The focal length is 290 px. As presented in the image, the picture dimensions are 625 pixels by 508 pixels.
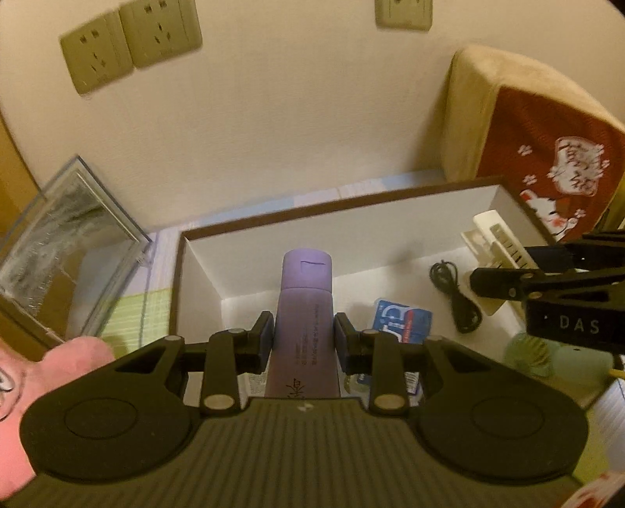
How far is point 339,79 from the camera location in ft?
1.080

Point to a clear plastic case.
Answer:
(74, 242)

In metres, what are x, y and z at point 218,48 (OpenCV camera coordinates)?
(-0.099, -0.228, 0.266)

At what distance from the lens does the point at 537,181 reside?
0.254 metres

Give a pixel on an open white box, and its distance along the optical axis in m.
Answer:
[313,218], 0.258 m

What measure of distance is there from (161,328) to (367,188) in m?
0.360

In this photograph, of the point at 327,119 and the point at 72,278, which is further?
the point at 327,119

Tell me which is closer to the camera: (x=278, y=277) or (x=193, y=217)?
(x=278, y=277)

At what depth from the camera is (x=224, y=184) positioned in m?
0.403

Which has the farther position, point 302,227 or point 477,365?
point 302,227

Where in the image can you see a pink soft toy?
(58,359)

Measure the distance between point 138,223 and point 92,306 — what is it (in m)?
0.154

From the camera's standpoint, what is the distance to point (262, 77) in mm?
307

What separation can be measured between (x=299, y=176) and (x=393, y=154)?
155mm

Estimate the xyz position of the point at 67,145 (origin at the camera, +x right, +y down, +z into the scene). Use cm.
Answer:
(-32.2, -13.9, 27.7)

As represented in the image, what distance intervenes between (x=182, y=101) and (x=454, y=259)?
1.285ft

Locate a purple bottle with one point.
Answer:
[304, 313]

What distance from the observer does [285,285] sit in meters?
0.146

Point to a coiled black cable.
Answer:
(457,296)

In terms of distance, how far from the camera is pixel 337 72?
32.1cm

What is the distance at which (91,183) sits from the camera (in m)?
0.305

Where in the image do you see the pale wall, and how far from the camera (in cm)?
(293, 118), 35.6 cm

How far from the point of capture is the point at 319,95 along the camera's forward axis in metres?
0.340
